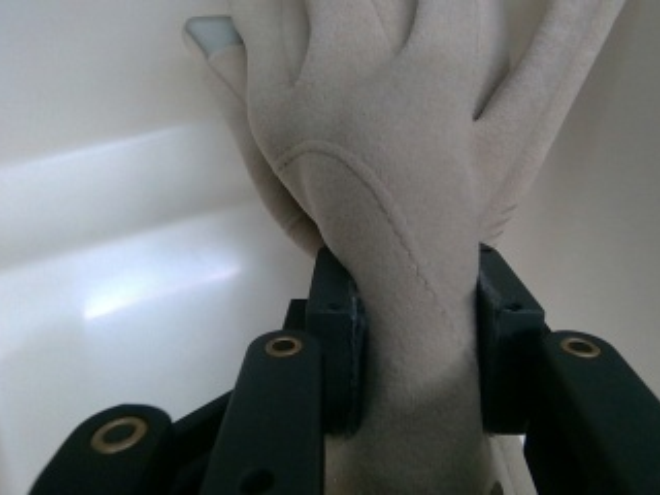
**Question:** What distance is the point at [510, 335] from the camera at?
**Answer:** roughly 76 mm

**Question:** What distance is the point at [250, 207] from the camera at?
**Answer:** roughly 222 mm

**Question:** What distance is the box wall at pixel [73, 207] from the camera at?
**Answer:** roughly 212 mm

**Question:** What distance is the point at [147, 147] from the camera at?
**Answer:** roughly 225 mm

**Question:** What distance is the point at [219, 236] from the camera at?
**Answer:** roughly 216 mm

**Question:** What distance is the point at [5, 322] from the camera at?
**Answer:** roughly 192 mm

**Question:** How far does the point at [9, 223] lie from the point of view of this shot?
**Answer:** roughly 207 mm

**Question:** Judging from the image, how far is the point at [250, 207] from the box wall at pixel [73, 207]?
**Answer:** roughly 78 mm

